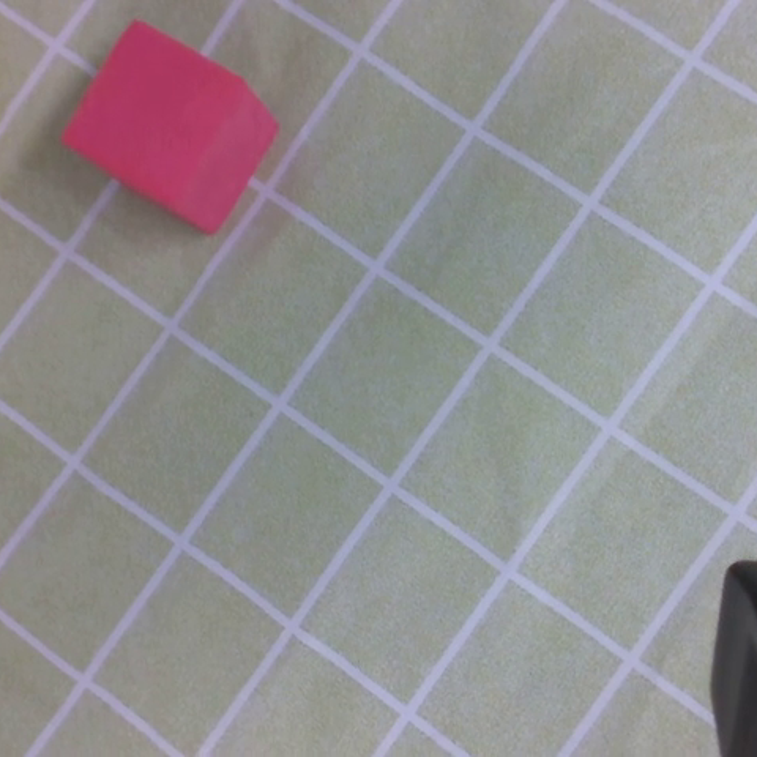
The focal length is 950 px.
Question: Would the pink cube at 166,119 make it through a 90 mm-wide passage? True or false?
Answer: True.

Question: What depth does the camera see the pink cube at 166,119 at? Reply in plain English.
Answer: From where the picture was taken, the pink cube at 166,119 is about 241 mm away.

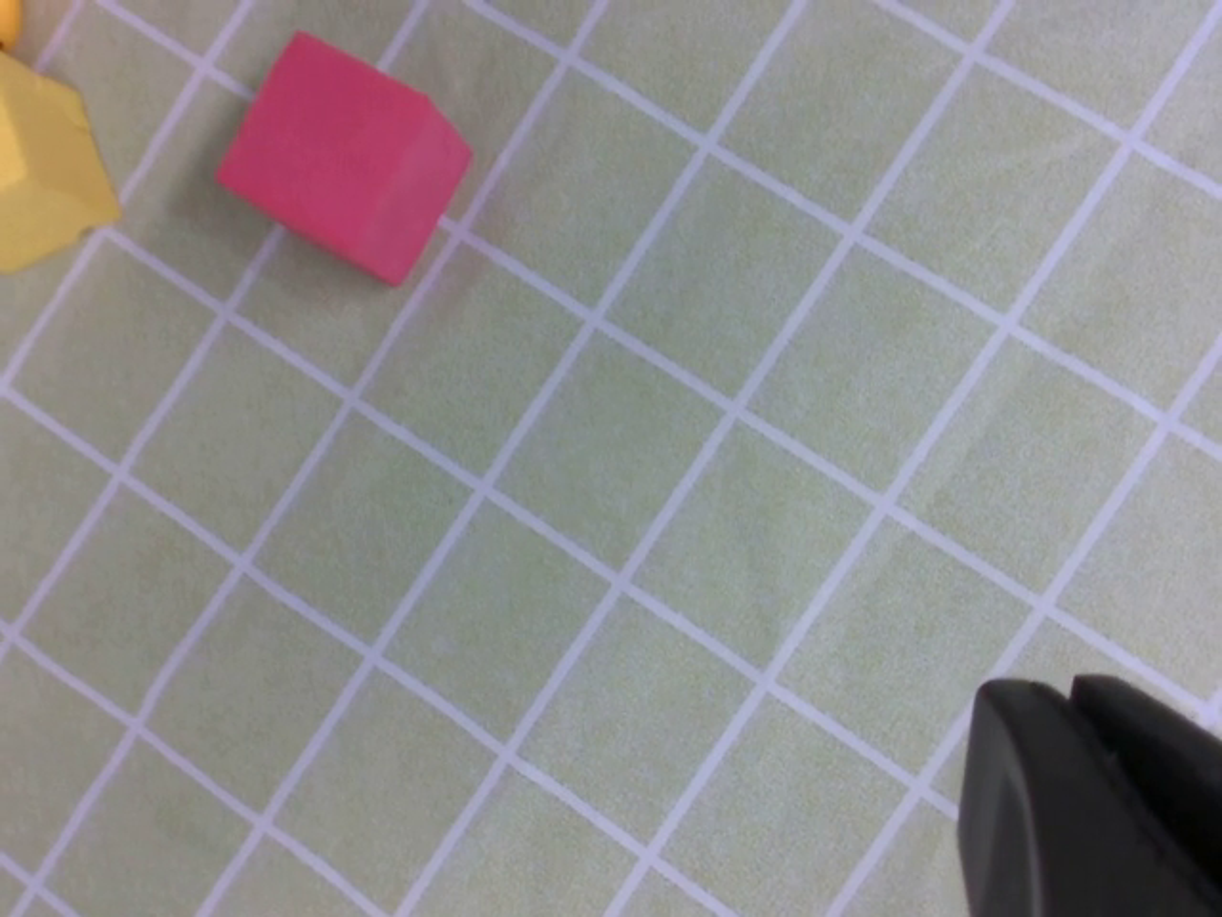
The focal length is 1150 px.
Question: What depth does the camera see the pink cube at 346,153 at? Reply in plain English.
Answer: From where the picture was taken, the pink cube at 346,153 is about 243 mm away.

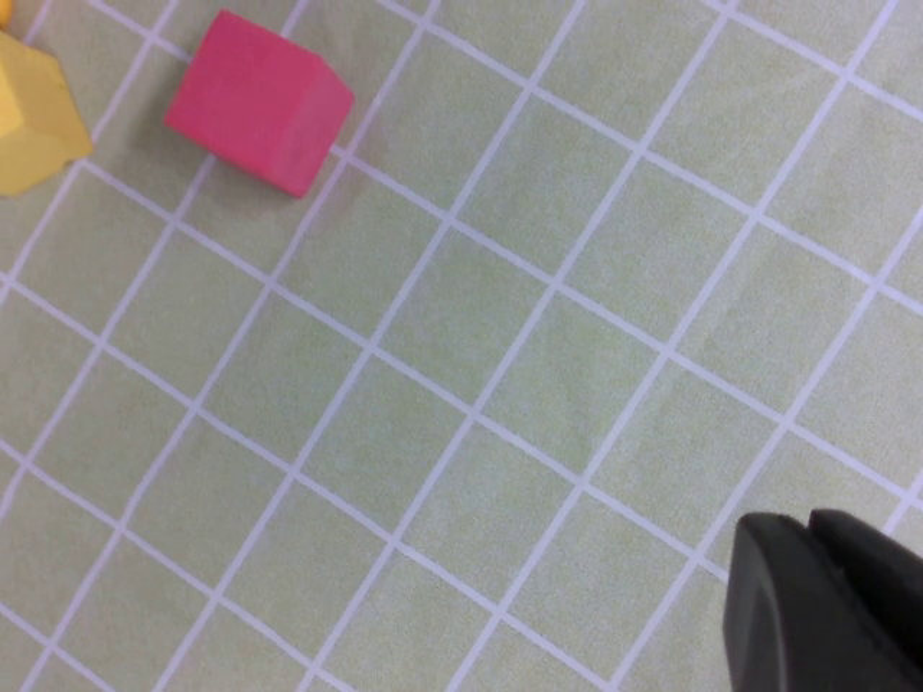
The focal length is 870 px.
Question: What depth does the camera see the yellow cube at 43,133 at? Reply in plain English.
Answer: From where the picture was taken, the yellow cube at 43,133 is about 268 mm away.

